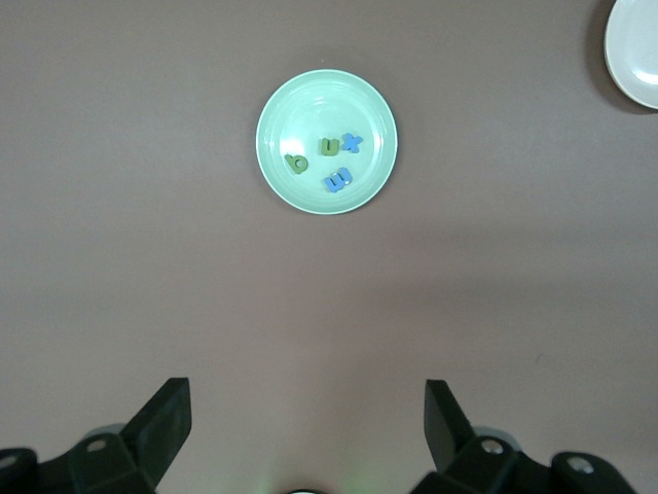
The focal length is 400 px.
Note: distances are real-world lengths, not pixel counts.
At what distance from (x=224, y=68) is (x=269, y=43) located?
0.241 ft

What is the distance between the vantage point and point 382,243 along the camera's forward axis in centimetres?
61.0

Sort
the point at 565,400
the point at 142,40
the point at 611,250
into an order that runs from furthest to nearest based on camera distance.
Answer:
the point at 565,400, the point at 611,250, the point at 142,40

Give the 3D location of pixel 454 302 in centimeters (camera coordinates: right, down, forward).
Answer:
(19.3, 8.0, 62.6)

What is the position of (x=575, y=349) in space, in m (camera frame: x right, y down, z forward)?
(0.393, 0.158, 0.639)

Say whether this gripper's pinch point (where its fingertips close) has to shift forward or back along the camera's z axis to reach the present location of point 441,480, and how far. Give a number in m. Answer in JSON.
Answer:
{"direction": "back", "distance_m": 0.079}

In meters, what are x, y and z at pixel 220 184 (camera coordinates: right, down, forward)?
(-0.167, -0.100, 0.596)

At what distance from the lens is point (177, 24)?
21.96 inches

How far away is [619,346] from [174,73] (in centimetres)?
80.6

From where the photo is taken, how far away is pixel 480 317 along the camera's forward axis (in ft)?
2.067

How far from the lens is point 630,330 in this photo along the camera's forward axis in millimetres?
633

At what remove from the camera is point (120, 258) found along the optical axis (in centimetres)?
61.6

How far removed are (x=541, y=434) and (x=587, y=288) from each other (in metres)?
0.258

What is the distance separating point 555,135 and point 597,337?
1.076ft

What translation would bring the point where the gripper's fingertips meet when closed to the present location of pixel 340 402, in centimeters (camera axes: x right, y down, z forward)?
(2.4, 18.8, 49.3)

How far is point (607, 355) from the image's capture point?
2.100ft

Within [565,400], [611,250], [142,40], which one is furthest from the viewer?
[565,400]

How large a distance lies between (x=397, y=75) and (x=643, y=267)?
0.481m

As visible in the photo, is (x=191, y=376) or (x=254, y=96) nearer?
(x=254, y=96)

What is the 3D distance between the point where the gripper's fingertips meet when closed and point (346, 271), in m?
0.456

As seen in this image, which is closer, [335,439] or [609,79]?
[609,79]

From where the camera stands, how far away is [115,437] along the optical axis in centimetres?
10.9

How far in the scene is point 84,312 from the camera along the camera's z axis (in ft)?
2.073

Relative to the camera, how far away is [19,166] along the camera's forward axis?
1.942 feet

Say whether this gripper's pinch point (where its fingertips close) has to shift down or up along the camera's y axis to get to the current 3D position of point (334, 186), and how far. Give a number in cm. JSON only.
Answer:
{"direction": "up", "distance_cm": 15.7}

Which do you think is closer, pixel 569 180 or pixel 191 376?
pixel 569 180

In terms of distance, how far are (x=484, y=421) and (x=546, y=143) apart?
1.488 feet
